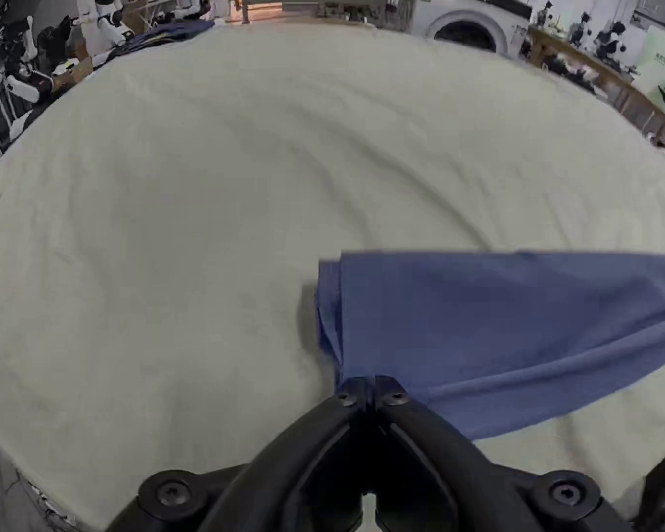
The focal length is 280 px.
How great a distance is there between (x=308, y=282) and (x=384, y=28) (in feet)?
5.529

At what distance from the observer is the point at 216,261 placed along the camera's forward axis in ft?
0.547

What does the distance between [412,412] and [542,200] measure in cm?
24.2

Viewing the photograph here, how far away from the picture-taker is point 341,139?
0.238m

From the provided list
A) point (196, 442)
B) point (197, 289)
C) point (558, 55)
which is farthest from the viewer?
point (558, 55)

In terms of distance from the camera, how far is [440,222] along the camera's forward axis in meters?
0.187

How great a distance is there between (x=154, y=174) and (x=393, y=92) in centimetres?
30.1

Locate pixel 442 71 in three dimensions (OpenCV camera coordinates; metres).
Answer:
(0.193, -0.360, 0.404)

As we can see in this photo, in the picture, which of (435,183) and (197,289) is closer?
(197,289)

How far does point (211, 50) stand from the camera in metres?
0.436

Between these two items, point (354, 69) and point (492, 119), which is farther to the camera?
point (354, 69)

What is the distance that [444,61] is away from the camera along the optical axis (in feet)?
1.508

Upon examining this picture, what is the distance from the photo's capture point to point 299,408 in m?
0.124

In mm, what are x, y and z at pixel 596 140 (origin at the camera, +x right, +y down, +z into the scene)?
(503, -243, 334)

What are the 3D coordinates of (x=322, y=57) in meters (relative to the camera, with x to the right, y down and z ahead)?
(-0.027, -0.361, 0.396)

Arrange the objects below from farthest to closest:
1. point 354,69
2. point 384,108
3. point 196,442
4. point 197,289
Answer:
point 354,69 → point 384,108 → point 197,289 → point 196,442

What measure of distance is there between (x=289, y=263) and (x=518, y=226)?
0.179 metres

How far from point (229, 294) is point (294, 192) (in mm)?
88

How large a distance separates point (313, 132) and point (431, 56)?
47.7 centimetres

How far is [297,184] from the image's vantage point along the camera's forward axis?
203 millimetres

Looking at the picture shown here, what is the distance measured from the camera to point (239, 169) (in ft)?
0.691

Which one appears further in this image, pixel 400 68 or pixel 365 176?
pixel 400 68

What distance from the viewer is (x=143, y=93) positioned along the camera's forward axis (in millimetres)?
311
